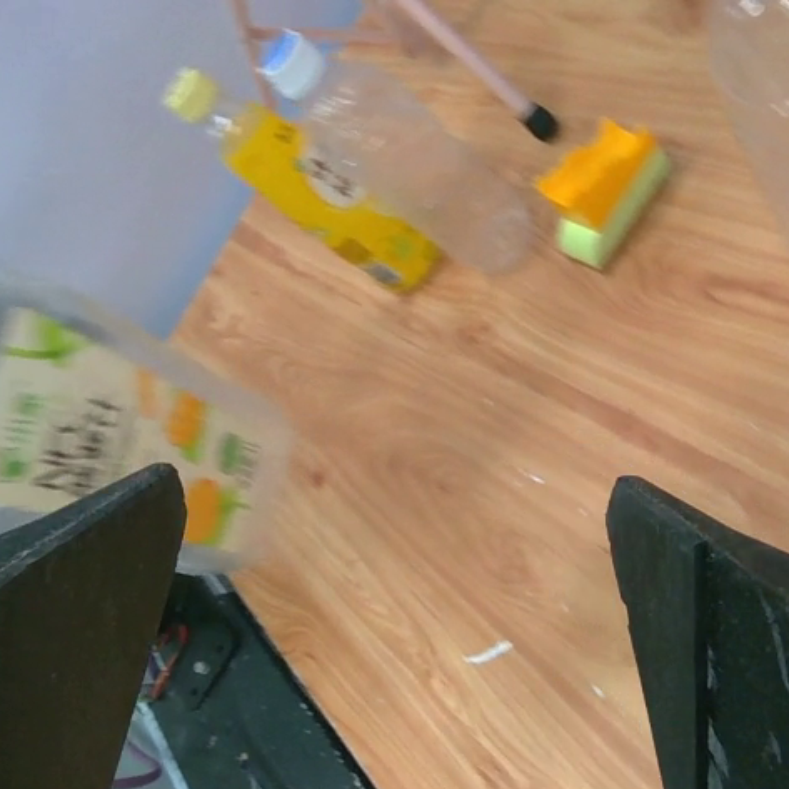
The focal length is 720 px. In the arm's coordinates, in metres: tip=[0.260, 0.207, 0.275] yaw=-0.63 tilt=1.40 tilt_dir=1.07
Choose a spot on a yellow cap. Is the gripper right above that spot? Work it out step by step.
Yellow cap: pixel (190, 99)
Going straight down, the gripper lands at: (750, 639)
Error right in the image ≈ -0.206 m
Error up in the image ≈ 0.311 m
Image right, in the arm's axes = (cos(yaw), sin(yaw)) = (cos(-0.63), sin(-0.63)) = (0.808, -0.589)
Image up, in the arm's axes = (-sin(yaw), cos(yaw)) = (0.589, 0.808)
Move = error right × image right + error up × image up = -0.206 × (0.808, -0.589) + 0.311 × (0.589, 0.808) = (0.017, 0.373) m
Goal = tip + move = (0.260, 0.207) + (0.017, 0.373) = (0.277, 0.580) m
Distance to move = √(0.017² + 0.373²) = 0.373 m
Lined up (within 0.02 m)? 0.373 ≥ 0.02, so no
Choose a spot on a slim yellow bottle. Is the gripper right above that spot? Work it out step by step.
Slim yellow bottle: pixel (274, 159)
Going straight down, the gripper lands at: (750, 639)
Error right in the image ≈ -0.192 m
Error up in the image ≈ 0.299 m
Image right, in the arm's axes = (cos(yaw), sin(yaw)) = (cos(-0.63), sin(-0.63)) = (0.808, -0.589)
Image up, in the arm's axes = (-sin(yaw), cos(yaw)) = (0.589, 0.808)
Move = error right × image right + error up × image up = -0.192 × (0.808, -0.589) + 0.299 × (0.589, 0.808) = (0.021, 0.355) m
Goal = tip + move = (0.260, 0.207) + (0.021, 0.355) = (0.281, 0.562) m
Distance to move = √(0.021² + 0.355²) = 0.356 m
Lined up (within 0.02 m)? 0.356 ≥ 0.02, so no
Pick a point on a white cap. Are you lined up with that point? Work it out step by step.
White cap: pixel (294, 62)
Going straight down, the gripper lands at: (750, 639)
Error right in the image ≈ -0.122 m
Error up in the image ≈ 0.287 m
Image right, in the arm's axes = (cos(yaw), sin(yaw)) = (cos(-0.63), sin(-0.63)) = (0.808, -0.589)
Image up, in the arm's axes = (-sin(yaw), cos(yaw)) = (0.589, 0.808)
Move = error right × image right + error up × image up = -0.122 × (0.808, -0.589) + 0.287 × (0.589, 0.808) = (0.070, 0.304) m
Goal = tip + move = (0.260, 0.207) + (0.070, 0.304) = (0.330, 0.511) m
Distance to move = √(0.070² + 0.304²) = 0.312 m
Lined up (within 0.02 m)? 0.312 ≥ 0.02, so no
